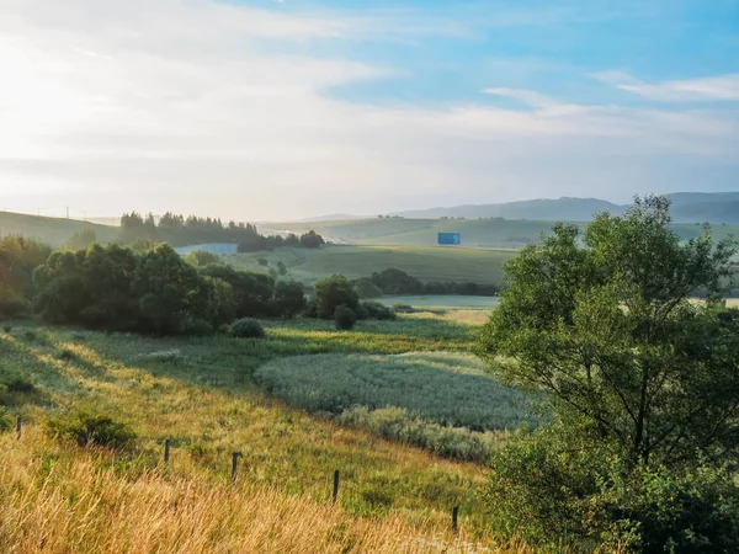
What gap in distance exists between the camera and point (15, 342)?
50375 mm

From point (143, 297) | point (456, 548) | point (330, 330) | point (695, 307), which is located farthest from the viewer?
point (330, 330)

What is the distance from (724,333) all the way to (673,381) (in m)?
2.04

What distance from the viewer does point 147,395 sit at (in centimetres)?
3422

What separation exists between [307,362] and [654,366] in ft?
122

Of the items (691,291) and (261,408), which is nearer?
(691,291)

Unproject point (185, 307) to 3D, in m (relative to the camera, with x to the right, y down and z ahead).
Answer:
(-20.36, 3.34, 68.62)

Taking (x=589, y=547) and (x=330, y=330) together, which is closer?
(x=589, y=547)

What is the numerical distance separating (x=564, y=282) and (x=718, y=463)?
7565 mm

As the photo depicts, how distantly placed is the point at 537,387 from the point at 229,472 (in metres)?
10.7

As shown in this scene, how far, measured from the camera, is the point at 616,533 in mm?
13242

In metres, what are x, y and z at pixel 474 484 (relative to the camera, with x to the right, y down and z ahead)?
(3.77, 7.44, 22.23)

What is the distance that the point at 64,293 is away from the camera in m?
70.0

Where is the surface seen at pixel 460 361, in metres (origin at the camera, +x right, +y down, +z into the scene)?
(7.96, 7.42, 54.59)

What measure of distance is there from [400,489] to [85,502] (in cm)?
1364

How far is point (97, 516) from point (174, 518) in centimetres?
91

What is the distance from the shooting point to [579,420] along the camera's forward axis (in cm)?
1995

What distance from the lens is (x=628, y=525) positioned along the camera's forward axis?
13.3 metres

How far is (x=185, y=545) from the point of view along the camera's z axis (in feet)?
21.4

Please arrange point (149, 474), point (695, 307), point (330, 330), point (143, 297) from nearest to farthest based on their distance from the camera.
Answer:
point (149, 474) → point (695, 307) → point (143, 297) → point (330, 330)

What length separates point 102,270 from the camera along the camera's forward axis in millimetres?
70125

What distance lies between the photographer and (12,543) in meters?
6.23
